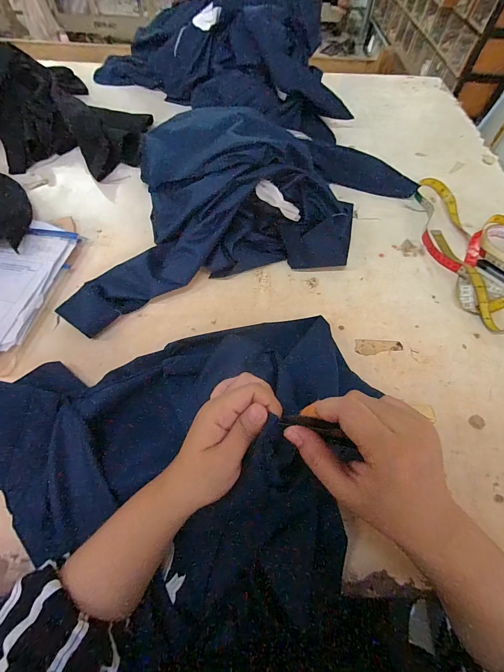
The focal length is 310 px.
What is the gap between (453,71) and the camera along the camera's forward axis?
5.395 feet

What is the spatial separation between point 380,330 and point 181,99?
29.42 inches

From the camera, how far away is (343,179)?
60.6cm

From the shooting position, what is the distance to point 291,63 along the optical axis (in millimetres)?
661

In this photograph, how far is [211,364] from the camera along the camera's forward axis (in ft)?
1.214

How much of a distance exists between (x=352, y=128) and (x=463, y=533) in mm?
833

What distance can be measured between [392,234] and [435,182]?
18.2 cm

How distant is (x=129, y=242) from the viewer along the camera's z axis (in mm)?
525

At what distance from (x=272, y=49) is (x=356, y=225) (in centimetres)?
41.1

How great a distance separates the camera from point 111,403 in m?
0.338

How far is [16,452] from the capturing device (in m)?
0.309

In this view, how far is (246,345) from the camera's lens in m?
0.384

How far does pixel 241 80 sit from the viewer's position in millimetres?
646

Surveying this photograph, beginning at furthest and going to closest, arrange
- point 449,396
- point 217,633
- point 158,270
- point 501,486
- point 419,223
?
point 419,223 > point 158,270 > point 449,396 > point 501,486 > point 217,633

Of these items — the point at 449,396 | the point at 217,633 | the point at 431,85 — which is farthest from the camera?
the point at 431,85

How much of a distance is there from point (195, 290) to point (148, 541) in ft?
1.071

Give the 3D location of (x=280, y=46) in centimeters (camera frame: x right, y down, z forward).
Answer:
(5.8, -59.5, 63.6)

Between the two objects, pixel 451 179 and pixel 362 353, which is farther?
pixel 451 179

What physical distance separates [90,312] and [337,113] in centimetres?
70.5

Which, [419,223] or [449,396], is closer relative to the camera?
[449,396]

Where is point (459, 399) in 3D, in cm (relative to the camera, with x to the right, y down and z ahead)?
(26.4, 8.0, 39.4)

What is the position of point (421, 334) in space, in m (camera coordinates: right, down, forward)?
(0.244, -0.002, 0.445)

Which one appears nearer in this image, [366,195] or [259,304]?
[259,304]
